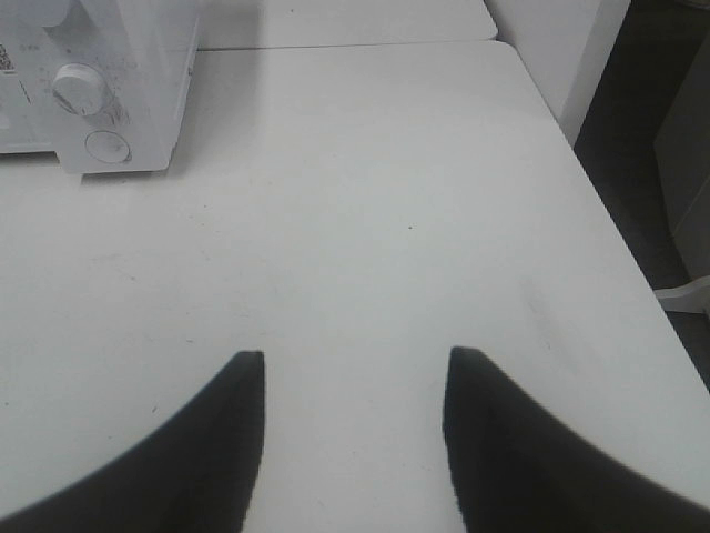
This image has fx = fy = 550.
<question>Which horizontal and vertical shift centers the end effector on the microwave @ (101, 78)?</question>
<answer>19.0 cm left, then 3.9 cm up.</answer>
